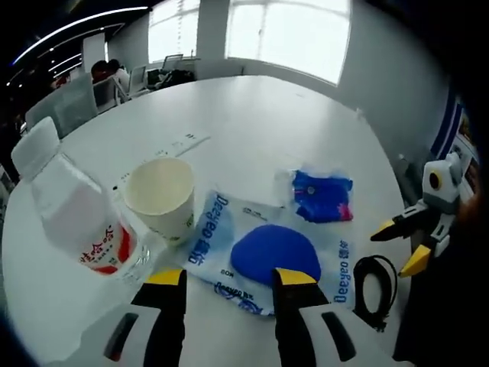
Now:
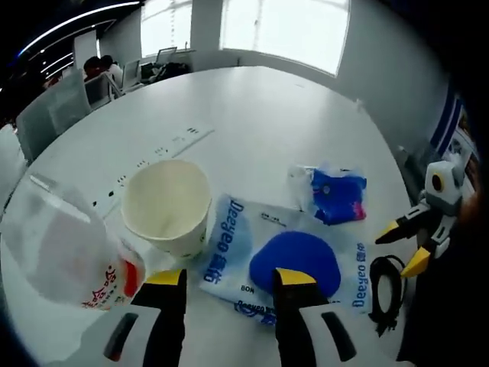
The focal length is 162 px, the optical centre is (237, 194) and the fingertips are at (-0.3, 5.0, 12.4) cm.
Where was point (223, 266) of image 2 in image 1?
[206, 250]
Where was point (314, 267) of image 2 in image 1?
[294, 260]
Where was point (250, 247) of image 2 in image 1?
[232, 236]
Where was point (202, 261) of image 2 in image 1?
[188, 244]
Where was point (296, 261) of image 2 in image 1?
[276, 253]
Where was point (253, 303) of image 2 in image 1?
[231, 286]
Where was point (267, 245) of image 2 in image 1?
[248, 236]
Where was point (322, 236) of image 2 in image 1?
[302, 232]
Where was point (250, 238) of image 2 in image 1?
[232, 228]
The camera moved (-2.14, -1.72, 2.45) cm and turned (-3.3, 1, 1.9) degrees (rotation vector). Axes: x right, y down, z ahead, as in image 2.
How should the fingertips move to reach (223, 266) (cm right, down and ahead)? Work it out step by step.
Same point in image 1: (206, 250)
Lens distortion: too large to triangulate
Depth ~ 15.0 cm
Right of the camera ~ -1.4 cm
Down from the camera ~ 7.2 cm
Offset = (right, down, depth) - fingertips = (-1.4, 7.2, 15.0) - (-0.3, 5.0, 12.4) = (-1.1, 2.2, 2.6) cm
If I closed now, would that point be between the fingertips? no
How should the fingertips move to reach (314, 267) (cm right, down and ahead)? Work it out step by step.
Same point in image 1: (294, 260)
Lens distortion: too large to triangulate
Depth ~ 15.2 cm
Right of the camera ~ 8.6 cm
Down from the camera ~ 8.0 cm
Offset = (right, down, depth) - fingertips = (8.6, 8.0, 15.2) - (-0.3, 5.0, 12.4) = (8.9, 3.0, 2.8) cm
If I closed now, would that point be between the fingertips? no
